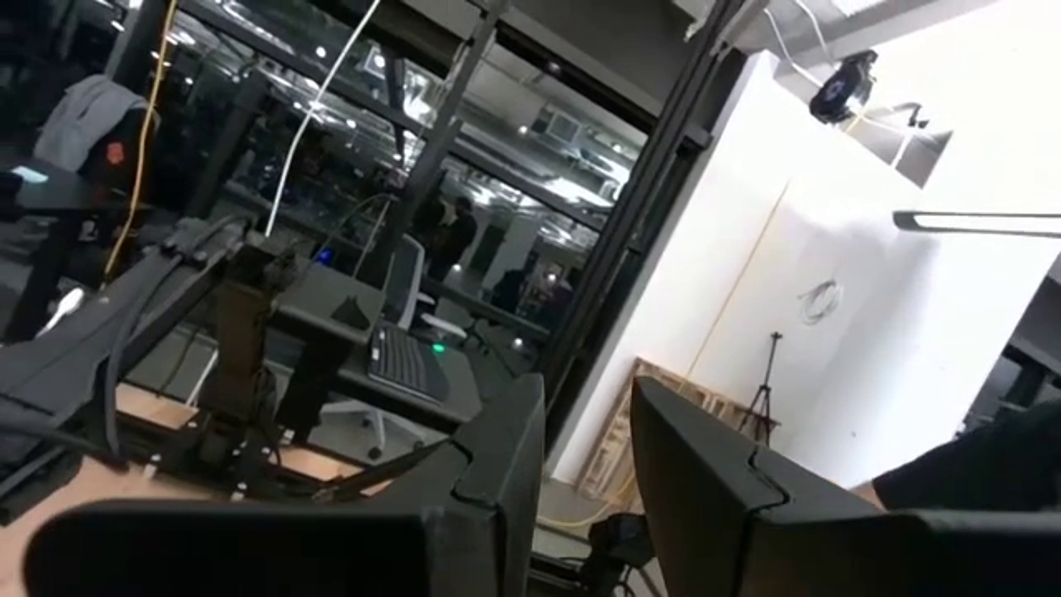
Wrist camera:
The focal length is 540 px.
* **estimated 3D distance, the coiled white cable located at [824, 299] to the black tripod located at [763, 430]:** 88.0 cm.
